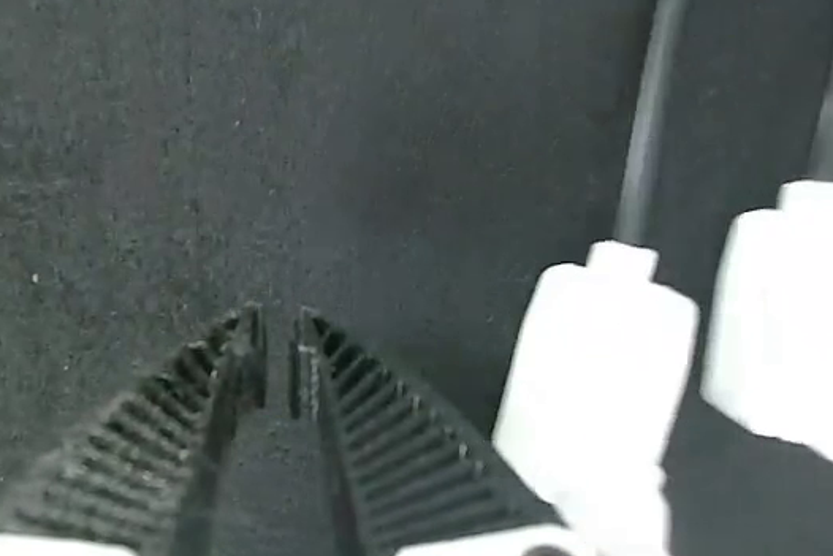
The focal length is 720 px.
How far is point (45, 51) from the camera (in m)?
0.150
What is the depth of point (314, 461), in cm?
17.1
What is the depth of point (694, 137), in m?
0.168
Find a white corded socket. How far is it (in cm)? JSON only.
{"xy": [770, 376], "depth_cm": 15.7}
